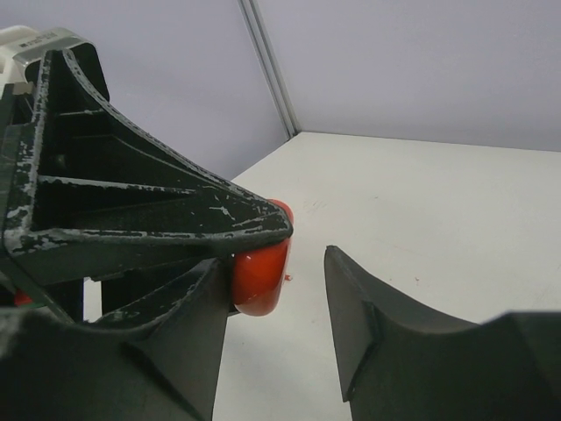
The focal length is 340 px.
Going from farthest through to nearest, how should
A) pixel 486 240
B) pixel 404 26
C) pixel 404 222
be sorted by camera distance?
pixel 404 26 > pixel 404 222 > pixel 486 240

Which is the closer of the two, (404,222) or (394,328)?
(394,328)

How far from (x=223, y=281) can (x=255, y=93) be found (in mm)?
786

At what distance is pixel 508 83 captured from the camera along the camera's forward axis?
1.546 feet

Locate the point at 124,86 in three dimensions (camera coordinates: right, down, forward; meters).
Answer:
(-0.306, -0.245, 0.656)

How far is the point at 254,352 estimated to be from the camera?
0.362 m

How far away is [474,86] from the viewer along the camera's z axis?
507 millimetres

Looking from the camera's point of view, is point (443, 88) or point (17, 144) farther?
point (443, 88)

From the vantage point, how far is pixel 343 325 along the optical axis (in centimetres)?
10.3

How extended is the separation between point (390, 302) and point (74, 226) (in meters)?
0.095

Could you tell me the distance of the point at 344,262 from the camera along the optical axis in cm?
12.0

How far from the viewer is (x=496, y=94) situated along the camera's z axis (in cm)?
49.1

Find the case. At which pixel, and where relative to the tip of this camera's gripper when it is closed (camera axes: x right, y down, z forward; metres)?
(260, 272), offset (-0.006, 0.003, -0.031)

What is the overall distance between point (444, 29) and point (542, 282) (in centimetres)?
37.6

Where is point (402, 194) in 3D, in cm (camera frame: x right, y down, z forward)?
(17.8, -2.7, 50.0)

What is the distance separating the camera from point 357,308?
0.085m

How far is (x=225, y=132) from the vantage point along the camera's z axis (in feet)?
2.672

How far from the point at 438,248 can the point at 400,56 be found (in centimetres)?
35.0
